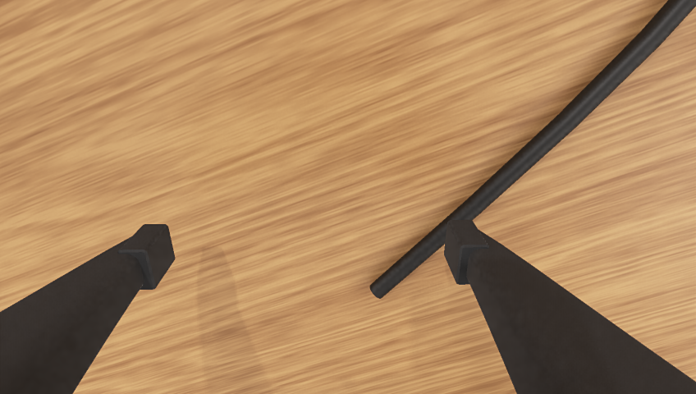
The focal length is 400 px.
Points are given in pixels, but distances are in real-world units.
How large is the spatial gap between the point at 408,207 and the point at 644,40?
0.09 m

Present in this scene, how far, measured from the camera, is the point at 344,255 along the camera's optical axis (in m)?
0.15

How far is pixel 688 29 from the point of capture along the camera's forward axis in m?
0.12

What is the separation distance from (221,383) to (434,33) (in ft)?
0.56

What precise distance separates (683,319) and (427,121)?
0.14 m

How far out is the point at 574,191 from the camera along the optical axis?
0.14m

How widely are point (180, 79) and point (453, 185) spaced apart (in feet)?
0.32

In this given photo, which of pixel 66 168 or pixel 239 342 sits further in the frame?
pixel 239 342

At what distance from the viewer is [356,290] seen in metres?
0.16

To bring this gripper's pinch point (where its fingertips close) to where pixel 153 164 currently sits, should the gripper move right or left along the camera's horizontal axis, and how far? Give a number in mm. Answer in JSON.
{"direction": "left", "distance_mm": 55}

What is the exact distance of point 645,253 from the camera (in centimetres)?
15.3

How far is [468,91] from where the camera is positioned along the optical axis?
126mm

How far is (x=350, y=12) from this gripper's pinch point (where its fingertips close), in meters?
0.07

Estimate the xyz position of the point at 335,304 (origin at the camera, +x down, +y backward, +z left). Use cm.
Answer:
(4.4, -16.3, 0.5)

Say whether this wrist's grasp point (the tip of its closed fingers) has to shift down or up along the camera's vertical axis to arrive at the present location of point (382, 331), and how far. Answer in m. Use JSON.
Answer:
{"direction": "down", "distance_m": 0.044}

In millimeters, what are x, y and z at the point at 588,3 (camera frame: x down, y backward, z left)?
(-56, -116, -70)

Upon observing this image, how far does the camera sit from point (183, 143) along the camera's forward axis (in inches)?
5.24

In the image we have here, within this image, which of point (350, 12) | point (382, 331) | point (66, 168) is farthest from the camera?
point (382, 331)

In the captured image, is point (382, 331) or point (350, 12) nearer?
point (350, 12)

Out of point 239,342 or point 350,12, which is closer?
point 350,12

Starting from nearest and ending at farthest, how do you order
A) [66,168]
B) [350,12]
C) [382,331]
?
1. [350,12]
2. [66,168]
3. [382,331]

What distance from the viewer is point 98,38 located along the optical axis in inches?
4.69

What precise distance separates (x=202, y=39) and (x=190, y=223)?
0.06 meters

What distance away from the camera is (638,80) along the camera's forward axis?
125 millimetres

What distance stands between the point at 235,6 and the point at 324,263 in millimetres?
92

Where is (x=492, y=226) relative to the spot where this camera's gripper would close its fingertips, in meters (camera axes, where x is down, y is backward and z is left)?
(-0.002, -0.029, -0.065)

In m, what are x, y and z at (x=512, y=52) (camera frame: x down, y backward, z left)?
(-0.044, -0.121, -0.050)
